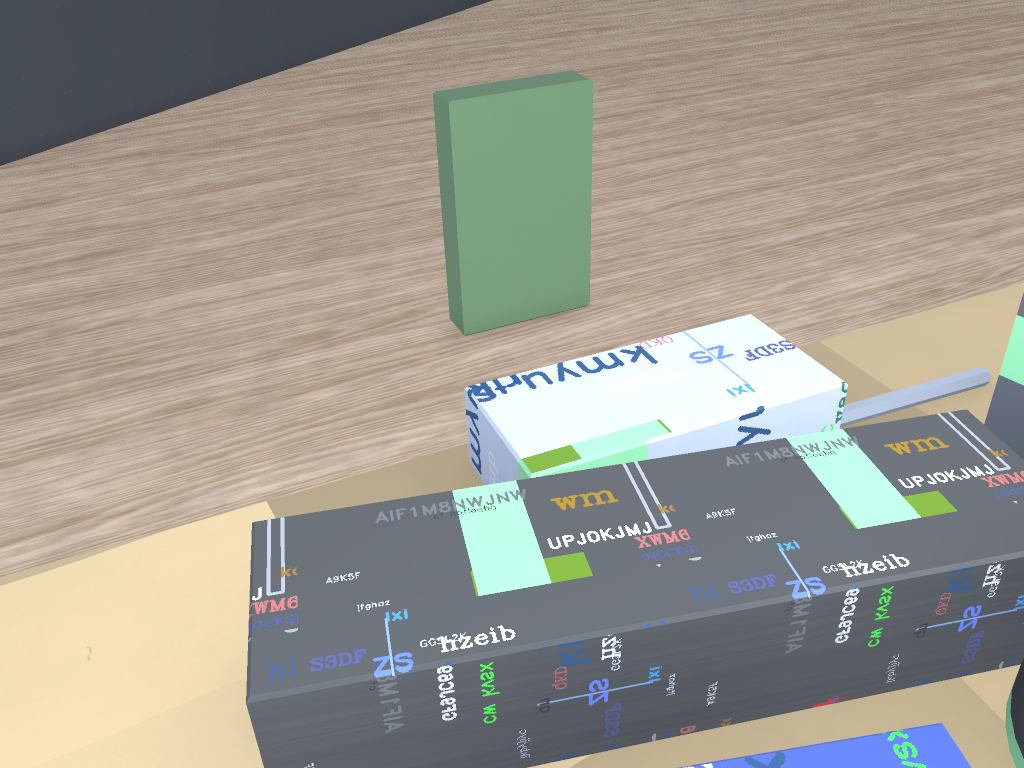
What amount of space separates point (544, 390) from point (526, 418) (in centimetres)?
1.4

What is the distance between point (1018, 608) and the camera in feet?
0.629

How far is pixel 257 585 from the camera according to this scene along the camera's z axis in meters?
0.182

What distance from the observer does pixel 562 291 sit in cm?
173.3

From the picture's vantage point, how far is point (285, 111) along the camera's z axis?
2924mm

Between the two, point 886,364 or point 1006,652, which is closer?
point 1006,652

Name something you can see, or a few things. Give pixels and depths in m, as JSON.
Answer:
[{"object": "box", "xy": [651, 402], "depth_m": 0.246}]

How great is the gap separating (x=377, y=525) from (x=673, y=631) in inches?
2.54

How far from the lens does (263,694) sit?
0.524 feet

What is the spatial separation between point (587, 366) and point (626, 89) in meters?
2.935

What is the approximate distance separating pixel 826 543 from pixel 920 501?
2.6 cm

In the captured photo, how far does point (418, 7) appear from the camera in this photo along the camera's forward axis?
3896 millimetres

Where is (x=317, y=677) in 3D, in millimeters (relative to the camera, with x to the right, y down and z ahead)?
(-34, 51, 162)

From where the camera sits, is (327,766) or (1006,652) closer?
(327,766)

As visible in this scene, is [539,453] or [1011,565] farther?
[539,453]

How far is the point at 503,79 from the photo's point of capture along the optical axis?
3.165m

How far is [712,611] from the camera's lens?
173 mm

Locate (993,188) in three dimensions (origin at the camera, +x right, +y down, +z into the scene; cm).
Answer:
(114.4, -46.5, 221.4)
